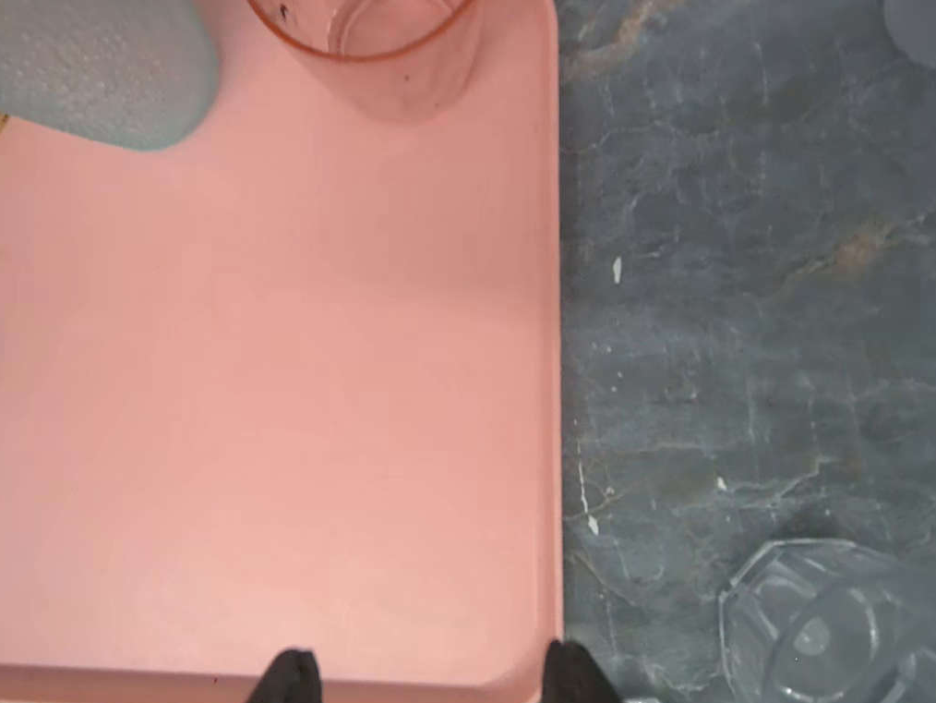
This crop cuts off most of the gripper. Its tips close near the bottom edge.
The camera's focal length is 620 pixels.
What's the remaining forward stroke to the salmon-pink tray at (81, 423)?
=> 14.6 cm
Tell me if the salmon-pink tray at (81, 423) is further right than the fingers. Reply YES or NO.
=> NO
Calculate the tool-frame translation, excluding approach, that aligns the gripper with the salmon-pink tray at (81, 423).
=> left by 13.6 cm, then down by 5.9 cm
